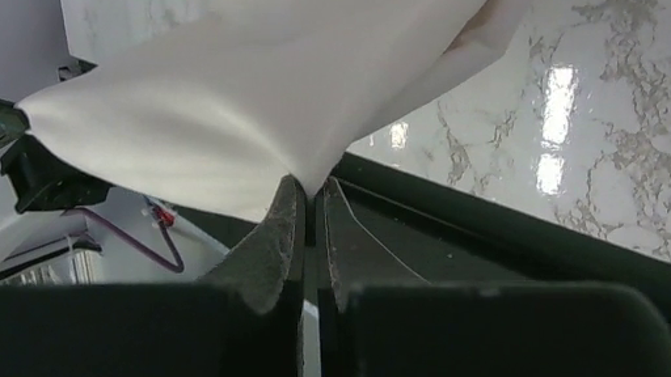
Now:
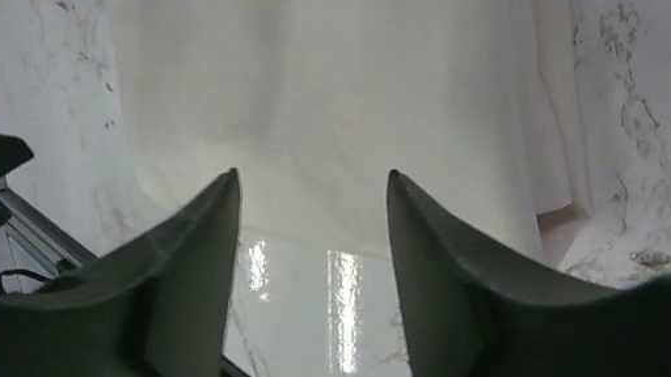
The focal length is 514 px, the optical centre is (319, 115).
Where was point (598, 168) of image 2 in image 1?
out of view
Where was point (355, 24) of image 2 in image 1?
out of view
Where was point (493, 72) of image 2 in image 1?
out of view
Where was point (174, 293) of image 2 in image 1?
on the gripper
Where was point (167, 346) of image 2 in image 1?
on the gripper
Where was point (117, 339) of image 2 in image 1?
on the gripper
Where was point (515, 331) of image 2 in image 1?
on the gripper
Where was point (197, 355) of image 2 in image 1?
on the gripper
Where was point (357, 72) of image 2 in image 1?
out of view
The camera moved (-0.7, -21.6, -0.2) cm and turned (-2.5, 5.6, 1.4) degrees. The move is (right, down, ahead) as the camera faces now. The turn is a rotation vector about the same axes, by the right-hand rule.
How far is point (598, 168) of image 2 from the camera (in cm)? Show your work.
In image 1: out of view, so can't triangulate
Depth by eye ≈ 19.4 cm
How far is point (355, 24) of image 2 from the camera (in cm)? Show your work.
In image 1: out of view, so can't triangulate
Depth by eye ≈ 21.4 cm
